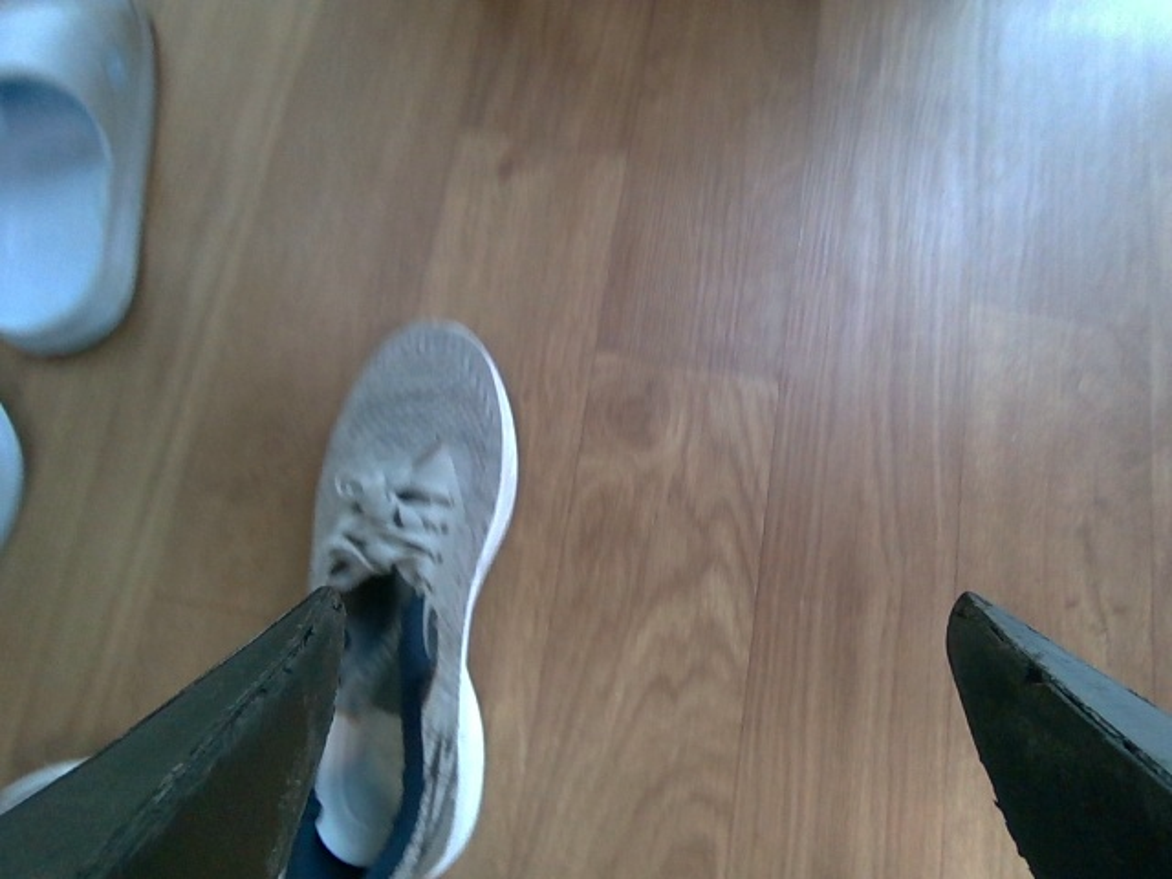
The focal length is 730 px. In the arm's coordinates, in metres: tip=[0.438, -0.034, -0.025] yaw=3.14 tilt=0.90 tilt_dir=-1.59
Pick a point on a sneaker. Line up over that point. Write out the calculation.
Sneaker: pixel (414, 515)
Where the gripper would land: (581, 701)
Gap right in the picture ≈ -0.072 m
Gap up in the picture ≈ 0.067 m
Picture right, in the arm's axes = (cos(yaw), sin(yaw)) = (cos(3.14), sin(3.14)) = (-1.000, 0.002)
Picture up, in the arm's axes = (-sin(yaw), cos(yaw)) = (-0.002, -1.000)
Move = gap right × picture right + gap up × picture up = -0.072 × (-1.000, 0.002) + 0.067 × (-0.002, -1.000) = (0.072, -0.067) m
New position = tip + move = (0.438, -0.034) + (0.072, -0.067) = (0.510, -0.101) m
Distance to move = √(0.072² + (-0.067)²) = 0.098 m
Lined up before the move (within 0.02 m)? 0.098 ≥ 0.02, so no
